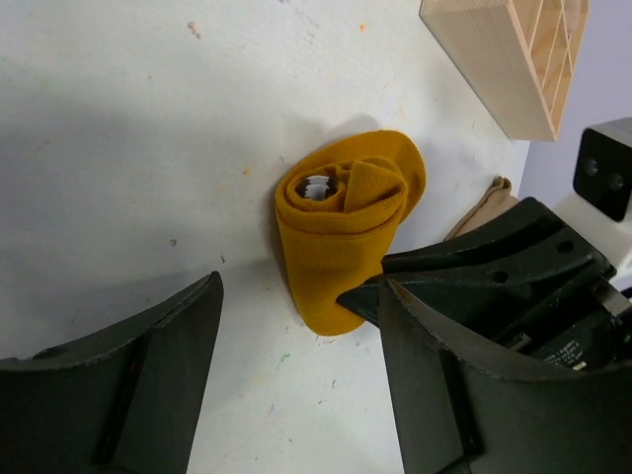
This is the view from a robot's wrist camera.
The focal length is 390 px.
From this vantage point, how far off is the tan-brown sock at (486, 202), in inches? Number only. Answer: 17.8
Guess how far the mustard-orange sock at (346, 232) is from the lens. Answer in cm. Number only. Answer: 16.9
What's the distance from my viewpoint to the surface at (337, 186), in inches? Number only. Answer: 7.1
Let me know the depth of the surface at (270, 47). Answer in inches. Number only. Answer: 6.3
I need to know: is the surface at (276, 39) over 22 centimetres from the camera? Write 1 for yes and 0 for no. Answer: 0
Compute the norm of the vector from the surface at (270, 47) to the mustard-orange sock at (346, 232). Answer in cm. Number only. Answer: 8.4
